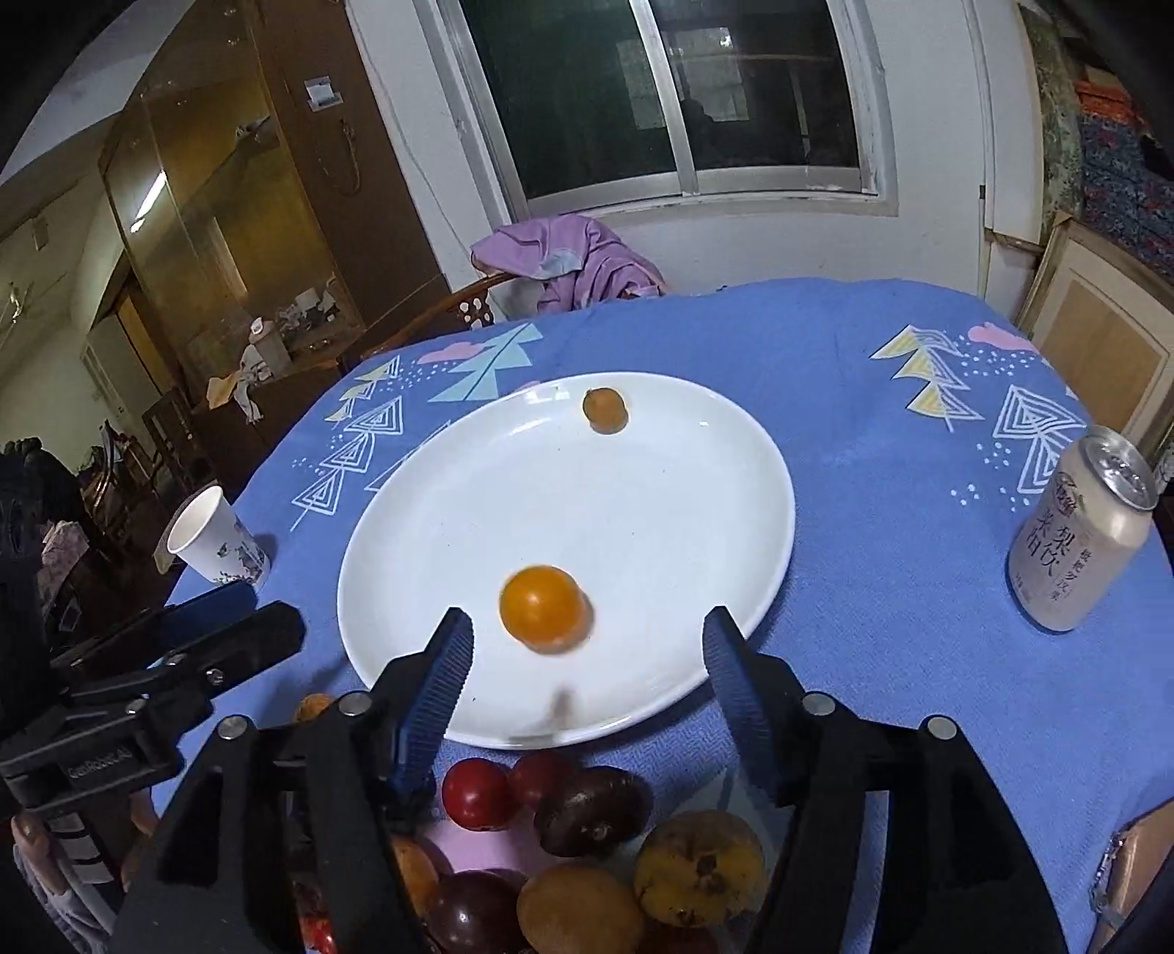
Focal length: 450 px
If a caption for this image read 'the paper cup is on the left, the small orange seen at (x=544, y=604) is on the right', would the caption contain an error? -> no
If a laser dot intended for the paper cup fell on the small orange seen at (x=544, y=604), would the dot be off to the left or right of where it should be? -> right
